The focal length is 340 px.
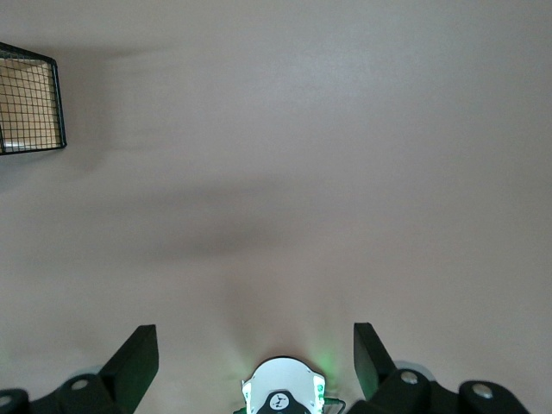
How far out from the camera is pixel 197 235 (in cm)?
67.5

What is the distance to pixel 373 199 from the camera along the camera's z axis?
2.138ft

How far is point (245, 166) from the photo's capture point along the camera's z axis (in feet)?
2.094

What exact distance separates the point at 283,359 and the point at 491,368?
0.470 metres

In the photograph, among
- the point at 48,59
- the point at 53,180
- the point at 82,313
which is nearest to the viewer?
the point at 48,59

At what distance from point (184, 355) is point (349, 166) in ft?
1.810

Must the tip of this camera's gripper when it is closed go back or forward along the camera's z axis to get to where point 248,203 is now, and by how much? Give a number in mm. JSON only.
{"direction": "forward", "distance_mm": 493}

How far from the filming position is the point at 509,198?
64.7 centimetres

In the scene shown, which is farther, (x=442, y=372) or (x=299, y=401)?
(x=442, y=372)

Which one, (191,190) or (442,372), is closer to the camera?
(191,190)

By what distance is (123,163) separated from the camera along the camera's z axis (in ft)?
2.099

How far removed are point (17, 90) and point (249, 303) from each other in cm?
56.1

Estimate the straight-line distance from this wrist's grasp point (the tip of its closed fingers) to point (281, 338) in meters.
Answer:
0.614

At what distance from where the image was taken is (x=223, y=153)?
632 mm

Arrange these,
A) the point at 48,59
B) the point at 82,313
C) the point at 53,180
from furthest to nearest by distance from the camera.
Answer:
the point at 82,313
the point at 53,180
the point at 48,59

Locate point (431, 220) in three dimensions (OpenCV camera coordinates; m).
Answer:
(0.305, 0.024, 0.660)

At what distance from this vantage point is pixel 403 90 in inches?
23.65

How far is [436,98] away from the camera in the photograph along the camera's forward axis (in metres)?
0.603

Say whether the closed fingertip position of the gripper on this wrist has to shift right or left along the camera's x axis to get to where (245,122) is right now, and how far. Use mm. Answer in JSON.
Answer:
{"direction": "left", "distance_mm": 50}

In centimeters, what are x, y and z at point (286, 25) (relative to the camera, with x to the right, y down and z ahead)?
(1.5, -31.8, 57.6)

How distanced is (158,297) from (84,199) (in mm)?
249

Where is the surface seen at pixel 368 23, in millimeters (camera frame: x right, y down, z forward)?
(157, -320, 574)

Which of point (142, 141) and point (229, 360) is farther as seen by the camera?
point (229, 360)

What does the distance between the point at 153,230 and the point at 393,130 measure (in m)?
0.506

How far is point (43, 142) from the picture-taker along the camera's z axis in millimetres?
589

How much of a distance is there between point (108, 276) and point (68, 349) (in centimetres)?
21.6

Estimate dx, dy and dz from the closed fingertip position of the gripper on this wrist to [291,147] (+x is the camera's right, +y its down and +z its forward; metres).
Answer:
(0.037, -0.173, 0.465)
